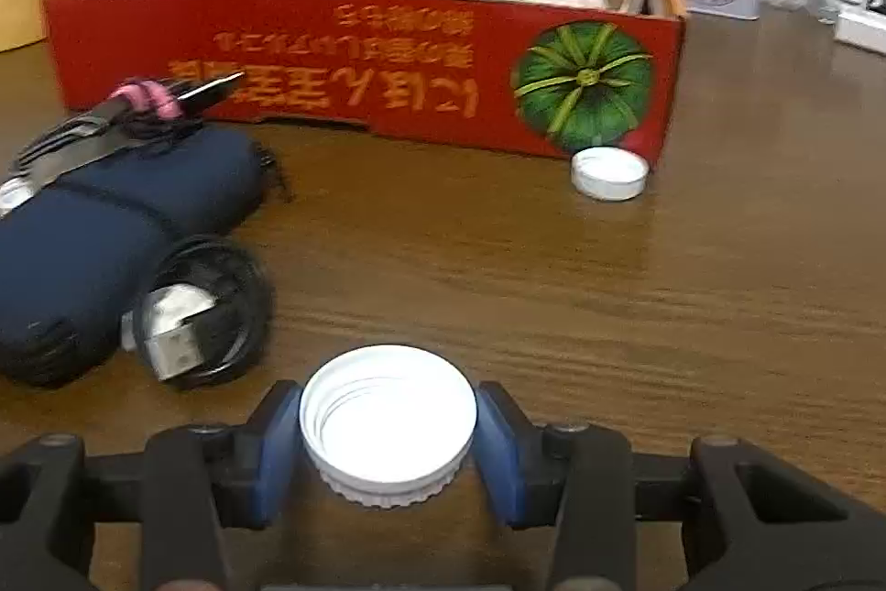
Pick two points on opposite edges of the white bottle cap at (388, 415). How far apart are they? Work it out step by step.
Actual size ≈ 3.6 cm
Opposite edges: (388, 344), (388, 508)
Size in the image = 508 - 344 = 164 px
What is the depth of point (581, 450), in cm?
8.8
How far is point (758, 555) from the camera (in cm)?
5.7
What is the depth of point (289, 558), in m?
0.140
